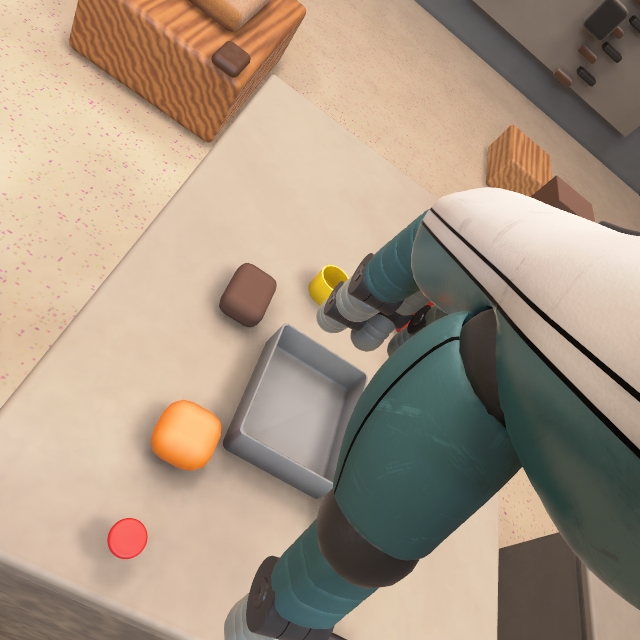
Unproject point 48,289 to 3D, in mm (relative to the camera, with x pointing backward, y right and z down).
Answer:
(-1624, -818, -92)

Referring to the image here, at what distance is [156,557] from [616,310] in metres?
0.636

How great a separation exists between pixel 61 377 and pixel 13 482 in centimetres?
13.1

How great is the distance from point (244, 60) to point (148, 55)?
1.243 feet

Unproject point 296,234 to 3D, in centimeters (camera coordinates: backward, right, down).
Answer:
(-101.6, -4.4, -16.1)

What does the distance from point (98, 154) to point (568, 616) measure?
2.080 meters

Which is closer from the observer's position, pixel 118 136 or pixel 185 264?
pixel 185 264

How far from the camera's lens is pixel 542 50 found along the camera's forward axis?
488.7 centimetres

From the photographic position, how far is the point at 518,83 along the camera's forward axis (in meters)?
5.285

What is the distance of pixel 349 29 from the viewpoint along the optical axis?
151.68 inches

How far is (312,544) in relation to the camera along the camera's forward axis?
0.114 meters

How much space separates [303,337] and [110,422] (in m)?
0.297

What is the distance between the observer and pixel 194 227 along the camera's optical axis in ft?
2.905

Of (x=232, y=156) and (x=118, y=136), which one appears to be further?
(x=118, y=136)

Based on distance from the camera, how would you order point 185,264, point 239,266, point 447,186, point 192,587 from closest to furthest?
1. point 192,587
2. point 185,264
3. point 239,266
4. point 447,186

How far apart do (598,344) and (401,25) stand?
508.9 cm

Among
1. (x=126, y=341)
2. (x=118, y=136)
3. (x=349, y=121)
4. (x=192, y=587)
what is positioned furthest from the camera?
(x=349, y=121)

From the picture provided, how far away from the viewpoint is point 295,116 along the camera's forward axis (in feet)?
4.024

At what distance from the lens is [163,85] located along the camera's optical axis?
2204mm

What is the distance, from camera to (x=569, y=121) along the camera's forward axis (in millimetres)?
5413

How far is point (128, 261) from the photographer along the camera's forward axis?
2.565ft

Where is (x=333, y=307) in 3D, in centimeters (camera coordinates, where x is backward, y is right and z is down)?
(-19.8, 0.5, -0.5)
